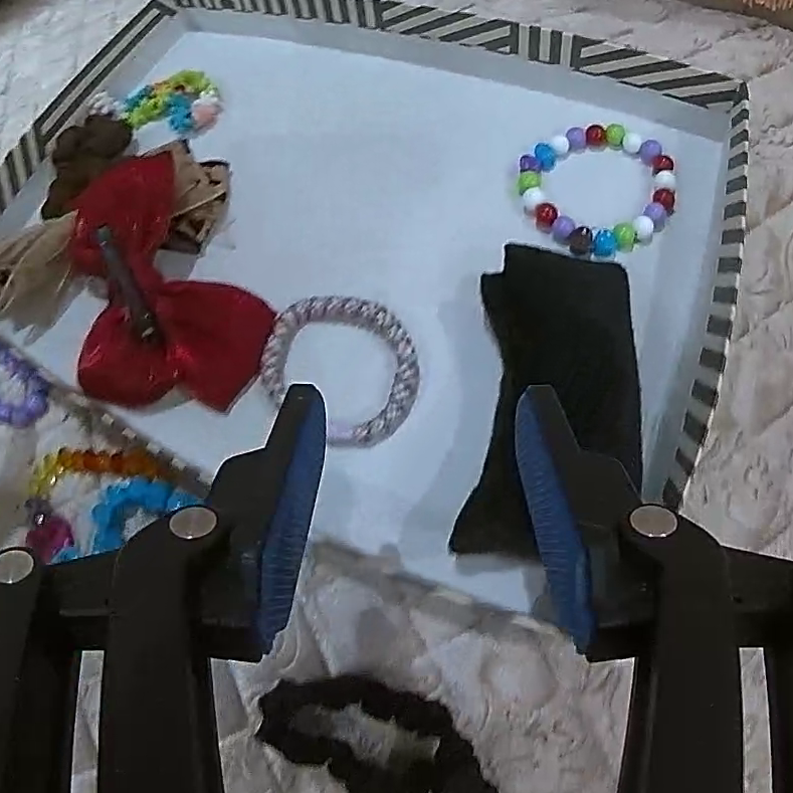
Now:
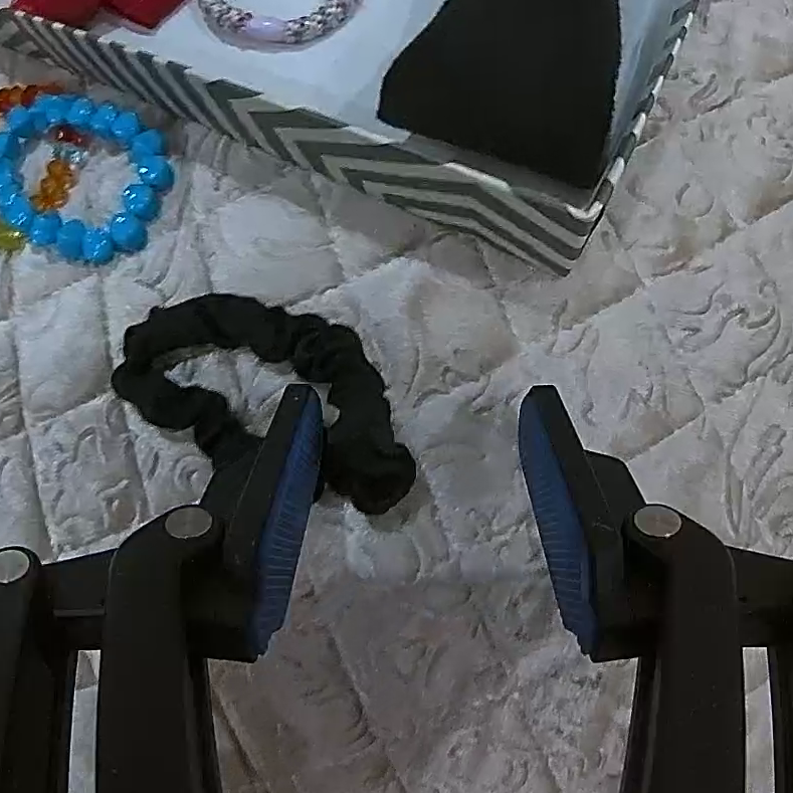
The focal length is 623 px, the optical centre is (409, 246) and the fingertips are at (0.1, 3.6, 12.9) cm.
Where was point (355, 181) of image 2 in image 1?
[431, 586]
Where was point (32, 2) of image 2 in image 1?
[100, 370]
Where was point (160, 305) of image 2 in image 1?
[286, 678]
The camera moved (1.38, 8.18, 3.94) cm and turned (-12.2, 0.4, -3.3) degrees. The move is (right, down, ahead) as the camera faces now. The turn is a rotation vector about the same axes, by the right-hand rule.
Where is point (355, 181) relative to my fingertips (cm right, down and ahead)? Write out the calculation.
Same point in image 1: (431, 586)
Lens distortion: too large to triangulate
Estimated depth ≈ 15.0 cm
Right of the camera = (x − centre x) × depth / focal length = (355 − 409) × 15.0 / 623 = -1.3 cm
Down from the camera = (y − centre y) × depth / focal length = (181 − 246) × 15.0 / 623 = -1.6 cm
Offset = (right, down, depth) − fingertips = (-1.3, -1.6, 15.0) − (0.1, 3.6, 12.9) = (-1.4, -5.2, 2.1) cm
Is that point where the fingertips would close? no
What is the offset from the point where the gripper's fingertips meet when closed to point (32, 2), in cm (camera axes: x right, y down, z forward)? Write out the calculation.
Same point in image 1: (100, 370)
Lens distortion: too large to triangulate
Estimated depth ≈ 18.1 cm
Right of the camera ≈ -13.6 cm
Down from the camera ≈ -8.8 cm
Offset = (right, down, depth) − fingertips = (-13.6, -8.8, 18.1) − (0.1, 3.6, 12.9) = (-13.7, -12.4, 5.2) cm
Is that point where the fingertips would close? no
